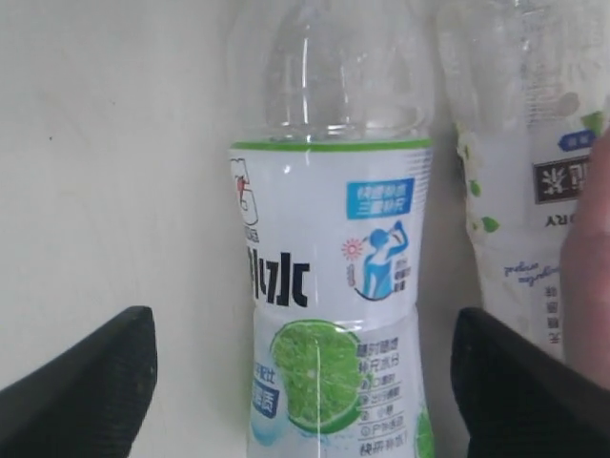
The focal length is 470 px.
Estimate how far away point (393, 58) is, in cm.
14.3
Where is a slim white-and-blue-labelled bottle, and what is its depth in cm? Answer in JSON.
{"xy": [331, 75], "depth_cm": 13.8}
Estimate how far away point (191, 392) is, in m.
0.191
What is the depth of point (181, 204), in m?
0.180
